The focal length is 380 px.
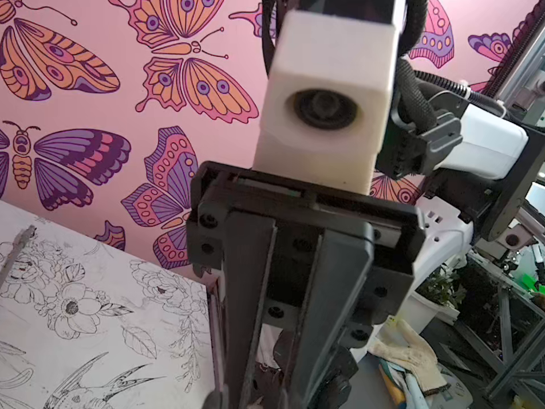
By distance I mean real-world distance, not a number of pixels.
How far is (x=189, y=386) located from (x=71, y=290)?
7.54 inches

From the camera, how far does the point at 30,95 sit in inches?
22.47

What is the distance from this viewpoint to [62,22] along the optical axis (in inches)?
21.50

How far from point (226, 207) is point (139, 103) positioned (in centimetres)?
51.4

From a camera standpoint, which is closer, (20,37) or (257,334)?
(257,334)

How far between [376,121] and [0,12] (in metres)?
0.635

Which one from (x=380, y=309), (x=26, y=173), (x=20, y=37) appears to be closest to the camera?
(x=380, y=309)

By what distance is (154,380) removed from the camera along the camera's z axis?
17.75 inches

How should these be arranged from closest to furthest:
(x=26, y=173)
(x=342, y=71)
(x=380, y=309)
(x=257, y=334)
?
(x=342, y=71) < (x=257, y=334) < (x=380, y=309) < (x=26, y=173)

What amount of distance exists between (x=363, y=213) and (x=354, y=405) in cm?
54.9

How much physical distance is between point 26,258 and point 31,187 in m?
0.173

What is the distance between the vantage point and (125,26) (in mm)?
565

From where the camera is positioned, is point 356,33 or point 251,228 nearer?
point 356,33

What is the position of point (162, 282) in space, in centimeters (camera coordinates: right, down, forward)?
(-18.3, 11.9, 62.4)

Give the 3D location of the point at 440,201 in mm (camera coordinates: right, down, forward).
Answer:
(197, -3, 470)

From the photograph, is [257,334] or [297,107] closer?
[297,107]

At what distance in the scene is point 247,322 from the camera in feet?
0.443

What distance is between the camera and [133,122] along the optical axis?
61.6 cm

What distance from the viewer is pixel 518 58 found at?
699 mm

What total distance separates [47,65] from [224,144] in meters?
0.292

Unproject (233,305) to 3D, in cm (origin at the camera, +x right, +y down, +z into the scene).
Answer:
(-1.5, 3.3, 13.9)

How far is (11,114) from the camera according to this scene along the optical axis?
574 millimetres

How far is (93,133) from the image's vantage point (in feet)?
1.999
